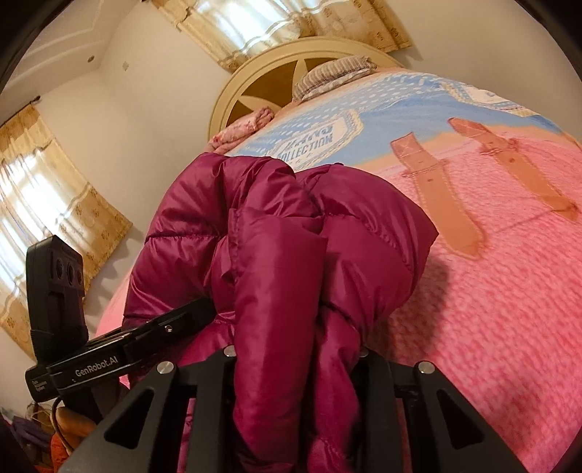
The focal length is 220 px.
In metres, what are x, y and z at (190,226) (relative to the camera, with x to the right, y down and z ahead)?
(-0.065, -0.014, 0.134)

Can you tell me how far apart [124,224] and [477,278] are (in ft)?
6.763

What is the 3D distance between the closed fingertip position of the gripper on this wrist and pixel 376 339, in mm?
63

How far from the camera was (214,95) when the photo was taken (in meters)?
1.541

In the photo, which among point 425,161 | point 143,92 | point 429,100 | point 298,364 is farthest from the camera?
point 143,92

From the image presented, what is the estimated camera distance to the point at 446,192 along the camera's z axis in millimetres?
180

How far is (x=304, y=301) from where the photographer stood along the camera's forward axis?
0.071 m

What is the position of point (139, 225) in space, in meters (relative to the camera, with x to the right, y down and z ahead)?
(-1.336, -0.203, 1.634)

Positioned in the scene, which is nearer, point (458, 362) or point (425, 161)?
point (458, 362)

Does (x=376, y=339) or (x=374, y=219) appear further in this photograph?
(x=376, y=339)

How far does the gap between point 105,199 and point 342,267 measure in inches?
81.95

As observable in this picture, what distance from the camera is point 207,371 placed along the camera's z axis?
64 millimetres

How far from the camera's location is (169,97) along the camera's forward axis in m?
1.534

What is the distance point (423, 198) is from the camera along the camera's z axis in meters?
0.195

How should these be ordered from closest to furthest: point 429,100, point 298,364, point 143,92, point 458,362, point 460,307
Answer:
point 298,364 < point 458,362 < point 460,307 < point 429,100 < point 143,92

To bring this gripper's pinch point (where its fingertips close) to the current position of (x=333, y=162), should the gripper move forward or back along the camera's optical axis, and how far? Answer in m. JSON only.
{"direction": "forward", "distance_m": 0.247}

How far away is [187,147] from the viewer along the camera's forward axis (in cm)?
192.3

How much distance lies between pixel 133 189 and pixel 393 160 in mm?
2112

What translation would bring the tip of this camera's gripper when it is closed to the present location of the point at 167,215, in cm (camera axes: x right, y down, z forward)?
(-8.6, -5.9, 0.6)

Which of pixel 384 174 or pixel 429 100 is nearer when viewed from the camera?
pixel 384 174

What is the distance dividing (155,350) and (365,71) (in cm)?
154.8

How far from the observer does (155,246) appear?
0.132m

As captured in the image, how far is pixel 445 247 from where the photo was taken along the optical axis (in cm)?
14.6

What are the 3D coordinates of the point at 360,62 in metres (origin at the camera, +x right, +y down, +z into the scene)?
(0.445, -1.194, 1.007)

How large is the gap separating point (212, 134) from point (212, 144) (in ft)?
1.927

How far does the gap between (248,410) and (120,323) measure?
0.635 m

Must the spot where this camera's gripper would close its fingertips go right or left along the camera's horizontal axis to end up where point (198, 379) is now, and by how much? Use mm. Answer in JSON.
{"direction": "left", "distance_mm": 34}
